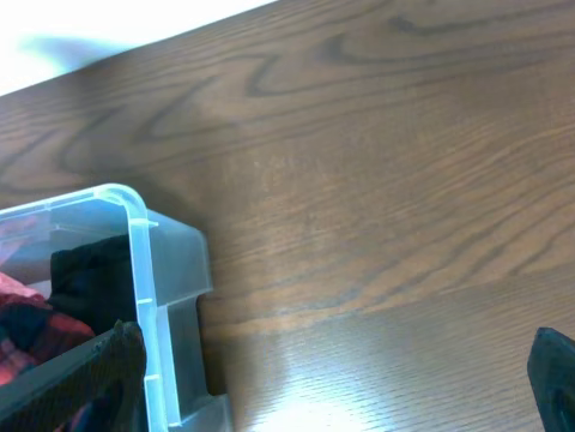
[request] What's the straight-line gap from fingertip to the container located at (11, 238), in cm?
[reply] 34.9
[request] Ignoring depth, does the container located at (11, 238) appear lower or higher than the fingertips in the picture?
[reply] higher
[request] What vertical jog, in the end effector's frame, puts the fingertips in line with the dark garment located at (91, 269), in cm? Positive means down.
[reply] 12.9
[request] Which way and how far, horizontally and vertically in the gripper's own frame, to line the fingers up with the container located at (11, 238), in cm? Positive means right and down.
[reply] (-27.0, 7.9)
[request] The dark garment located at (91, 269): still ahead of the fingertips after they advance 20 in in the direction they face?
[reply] nope
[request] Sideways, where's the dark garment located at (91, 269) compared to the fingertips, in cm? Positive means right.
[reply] -23.5
